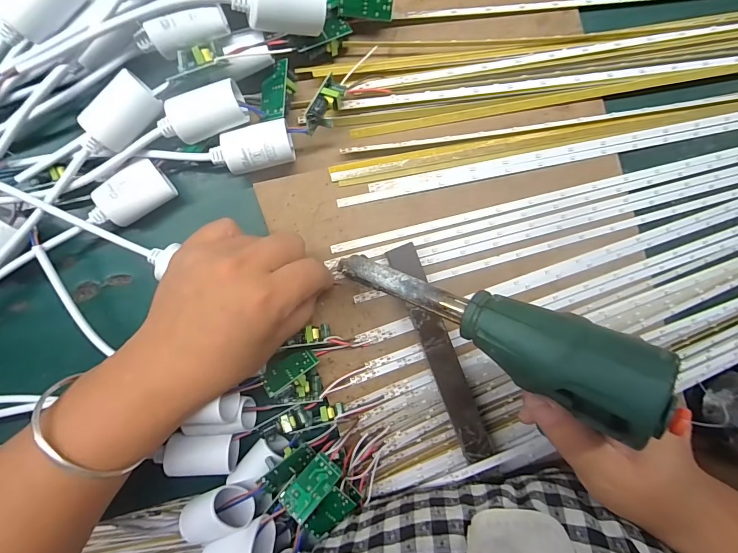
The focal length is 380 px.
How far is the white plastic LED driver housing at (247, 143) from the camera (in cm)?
25.1
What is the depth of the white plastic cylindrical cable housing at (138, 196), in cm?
25.1
